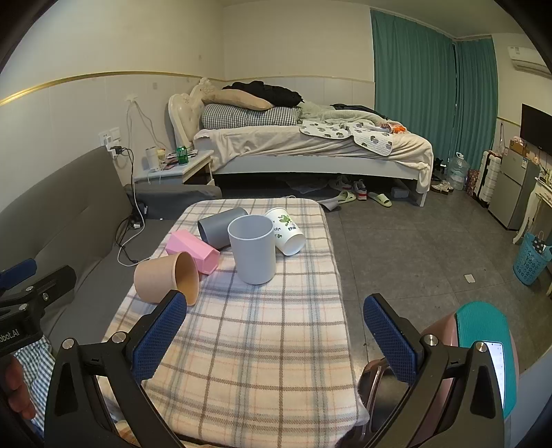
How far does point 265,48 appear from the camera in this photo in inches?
82.81

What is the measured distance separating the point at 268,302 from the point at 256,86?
1851 mm

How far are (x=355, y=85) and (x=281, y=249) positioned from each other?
2.99 meters

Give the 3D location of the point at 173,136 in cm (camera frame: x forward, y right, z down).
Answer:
(149.3, -85.2, -79.1)

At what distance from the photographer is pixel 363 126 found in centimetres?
148.7

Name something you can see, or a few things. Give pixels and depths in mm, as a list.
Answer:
- tabletop (262,345): 265 mm
- tan cup (166,277): 276 mm
- pale grey cup (253,253): 316 mm

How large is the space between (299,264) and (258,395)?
0.812 ft

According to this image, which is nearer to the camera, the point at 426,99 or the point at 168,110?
the point at 168,110

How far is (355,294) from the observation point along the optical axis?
37.11 inches

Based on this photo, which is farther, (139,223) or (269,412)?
(139,223)

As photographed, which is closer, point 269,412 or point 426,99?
point 269,412

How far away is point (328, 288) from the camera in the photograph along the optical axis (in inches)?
13.56

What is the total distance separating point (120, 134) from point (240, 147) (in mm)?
893

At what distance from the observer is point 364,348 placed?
2.326ft

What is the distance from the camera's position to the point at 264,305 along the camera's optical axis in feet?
1.06

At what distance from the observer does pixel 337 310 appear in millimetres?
305

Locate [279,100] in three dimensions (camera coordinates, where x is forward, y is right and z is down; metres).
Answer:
(1.568, 0.029, -1.120)

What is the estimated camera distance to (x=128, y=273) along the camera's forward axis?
0.65 m
